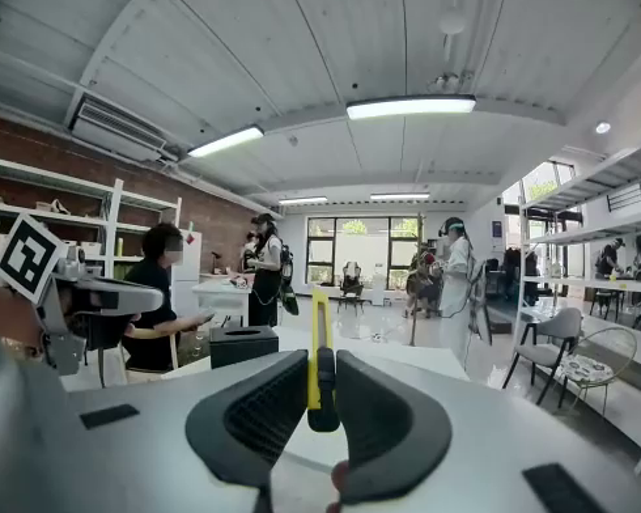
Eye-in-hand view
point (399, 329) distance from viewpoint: 10.6 ft.
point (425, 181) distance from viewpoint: 11.1 ft.
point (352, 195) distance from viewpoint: 15.0 ft.
